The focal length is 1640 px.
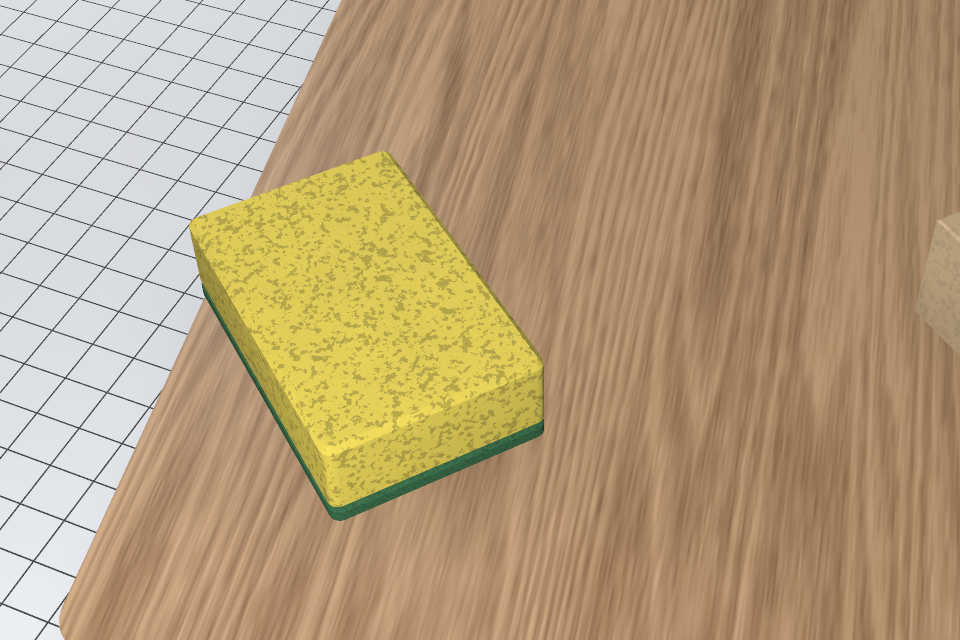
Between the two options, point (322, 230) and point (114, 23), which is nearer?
point (322, 230)

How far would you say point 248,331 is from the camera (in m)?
0.513

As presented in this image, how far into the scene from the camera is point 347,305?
20.29 inches

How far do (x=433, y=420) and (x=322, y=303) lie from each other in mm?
57

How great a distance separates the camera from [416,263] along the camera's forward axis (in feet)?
1.729

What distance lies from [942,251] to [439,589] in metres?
0.194

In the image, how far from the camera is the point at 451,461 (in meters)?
0.509

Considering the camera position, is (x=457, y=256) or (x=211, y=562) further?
(x=457, y=256)

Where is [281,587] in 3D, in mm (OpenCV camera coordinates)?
(-59, 79, 486)

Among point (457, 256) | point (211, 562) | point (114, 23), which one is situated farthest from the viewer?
point (114, 23)

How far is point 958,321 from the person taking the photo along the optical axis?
1.746 ft

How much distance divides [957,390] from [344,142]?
0.794 feet

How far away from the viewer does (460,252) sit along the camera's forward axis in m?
0.530

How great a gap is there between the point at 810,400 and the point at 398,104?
8.11 inches

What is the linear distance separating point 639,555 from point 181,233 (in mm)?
213

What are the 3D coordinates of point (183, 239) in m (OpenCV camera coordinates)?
(-0.107, -0.029, 0.592)

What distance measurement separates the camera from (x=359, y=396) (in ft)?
1.606

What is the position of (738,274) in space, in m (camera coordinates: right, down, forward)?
(0.089, -0.016, 0.568)

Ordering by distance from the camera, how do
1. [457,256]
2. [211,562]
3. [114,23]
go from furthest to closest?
[114,23]
[457,256]
[211,562]

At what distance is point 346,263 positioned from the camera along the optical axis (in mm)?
528

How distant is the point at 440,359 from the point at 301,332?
0.147 feet

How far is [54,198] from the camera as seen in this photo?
23.96 inches
